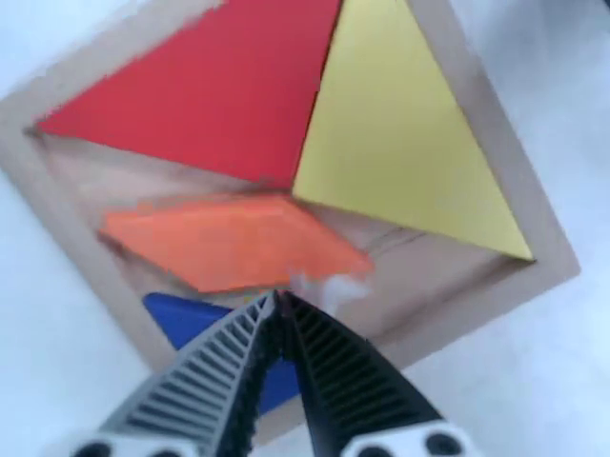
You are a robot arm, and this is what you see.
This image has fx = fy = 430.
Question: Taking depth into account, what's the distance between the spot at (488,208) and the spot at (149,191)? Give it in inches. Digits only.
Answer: 3.8

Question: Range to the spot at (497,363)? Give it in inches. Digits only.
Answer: 5.4

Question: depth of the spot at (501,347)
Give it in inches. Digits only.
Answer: 5.3

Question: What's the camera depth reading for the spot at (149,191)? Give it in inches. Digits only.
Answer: 4.9

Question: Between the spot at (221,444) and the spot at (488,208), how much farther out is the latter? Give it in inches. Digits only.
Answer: 1.8

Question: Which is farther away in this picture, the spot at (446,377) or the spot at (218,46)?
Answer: spot at (446,377)

